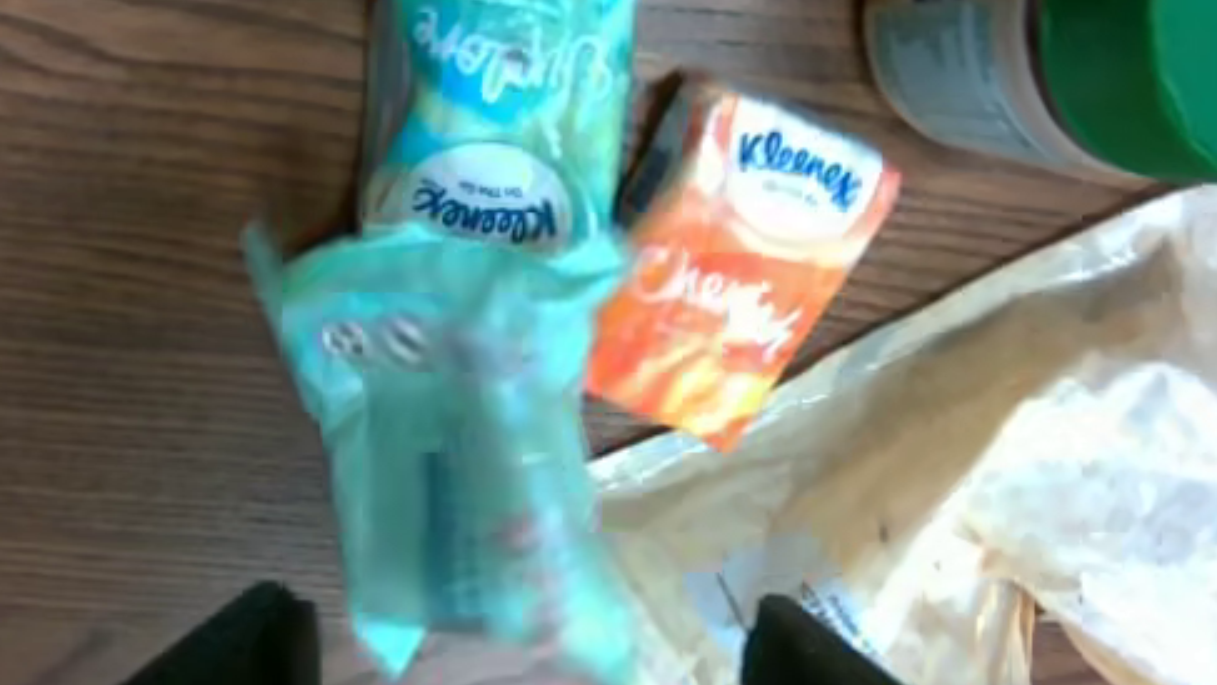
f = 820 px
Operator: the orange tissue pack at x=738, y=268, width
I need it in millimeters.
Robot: Probably around 50mm.
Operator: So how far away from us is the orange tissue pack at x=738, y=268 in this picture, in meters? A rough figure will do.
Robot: Close to 0.17m.
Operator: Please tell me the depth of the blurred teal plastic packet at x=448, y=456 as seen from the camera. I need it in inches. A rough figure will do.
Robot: It's about 6in away.
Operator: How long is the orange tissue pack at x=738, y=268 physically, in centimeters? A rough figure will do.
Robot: 7cm or so.
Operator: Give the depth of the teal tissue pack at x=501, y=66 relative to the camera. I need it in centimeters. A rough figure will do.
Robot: Around 15cm.
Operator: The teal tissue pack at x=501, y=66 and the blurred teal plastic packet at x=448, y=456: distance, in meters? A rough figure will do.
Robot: ~0.07m
